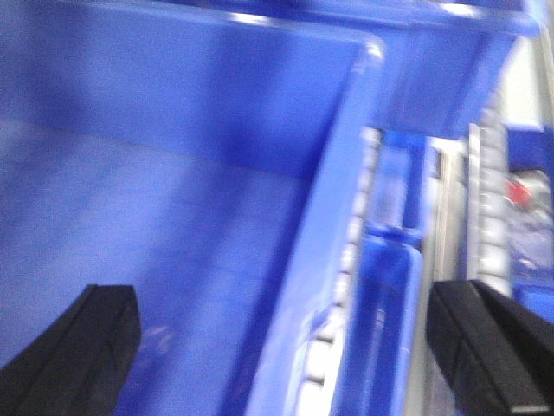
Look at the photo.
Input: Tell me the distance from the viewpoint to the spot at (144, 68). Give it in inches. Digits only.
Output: 15.6
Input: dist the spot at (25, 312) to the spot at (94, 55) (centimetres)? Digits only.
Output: 23.6
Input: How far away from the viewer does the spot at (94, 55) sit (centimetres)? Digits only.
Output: 40.4
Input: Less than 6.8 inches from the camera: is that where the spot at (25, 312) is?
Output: No
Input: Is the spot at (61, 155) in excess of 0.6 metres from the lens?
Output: No
